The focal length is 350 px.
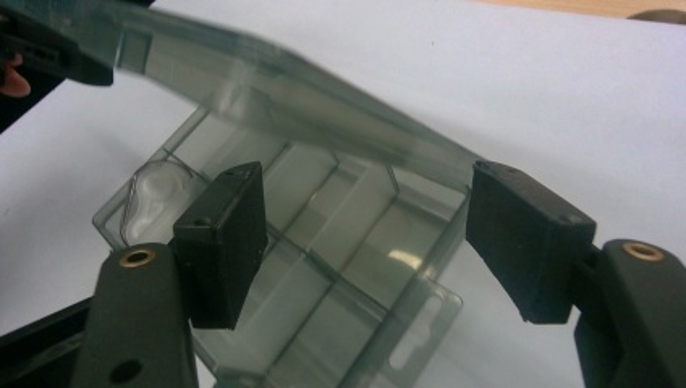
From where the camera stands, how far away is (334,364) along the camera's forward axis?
0.571 feet

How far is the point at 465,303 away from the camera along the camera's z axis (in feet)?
0.561

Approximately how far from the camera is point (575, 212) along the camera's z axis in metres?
0.075

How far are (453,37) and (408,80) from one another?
1.97 inches

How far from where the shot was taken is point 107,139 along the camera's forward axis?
346 millimetres

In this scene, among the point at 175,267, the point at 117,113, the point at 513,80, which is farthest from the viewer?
the point at 117,113

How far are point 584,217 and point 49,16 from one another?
0.262 meters

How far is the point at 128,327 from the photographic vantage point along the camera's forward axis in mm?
54

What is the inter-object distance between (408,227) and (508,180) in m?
0.111

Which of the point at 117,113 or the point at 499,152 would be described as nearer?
the point at 499,152

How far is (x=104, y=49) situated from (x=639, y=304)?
0.228m

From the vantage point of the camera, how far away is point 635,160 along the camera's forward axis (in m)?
0.178

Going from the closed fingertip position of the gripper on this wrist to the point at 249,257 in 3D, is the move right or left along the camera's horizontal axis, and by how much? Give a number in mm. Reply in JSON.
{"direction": "left", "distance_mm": 32}

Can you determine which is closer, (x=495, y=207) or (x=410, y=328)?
(x=495, y=207)

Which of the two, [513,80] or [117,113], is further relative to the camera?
[117,113]

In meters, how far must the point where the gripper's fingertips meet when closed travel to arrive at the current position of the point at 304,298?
0.086

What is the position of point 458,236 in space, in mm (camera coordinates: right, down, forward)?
(62, 23, 188)

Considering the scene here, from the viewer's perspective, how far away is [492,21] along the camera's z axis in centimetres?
25.9

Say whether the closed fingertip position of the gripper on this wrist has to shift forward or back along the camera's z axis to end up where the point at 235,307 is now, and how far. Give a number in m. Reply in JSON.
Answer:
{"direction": "back", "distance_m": 0.034}

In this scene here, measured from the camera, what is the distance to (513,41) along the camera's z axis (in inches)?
9.55

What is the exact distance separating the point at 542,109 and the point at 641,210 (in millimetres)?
77

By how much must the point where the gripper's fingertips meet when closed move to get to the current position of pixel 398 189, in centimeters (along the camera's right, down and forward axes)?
(2.4, -0.9, 9.6)

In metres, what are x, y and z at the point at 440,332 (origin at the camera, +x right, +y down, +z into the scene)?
(0.047, 0.066, 0.168)

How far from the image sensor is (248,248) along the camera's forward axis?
0.287 feet

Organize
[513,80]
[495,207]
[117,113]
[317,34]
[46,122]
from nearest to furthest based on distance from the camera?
1. [495,207]
2. [513,80]
3. [317,34]
4. [117,113]
5. [46,122]

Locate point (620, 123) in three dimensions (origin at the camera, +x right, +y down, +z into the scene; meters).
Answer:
(0.151, -0.038, 0.190)
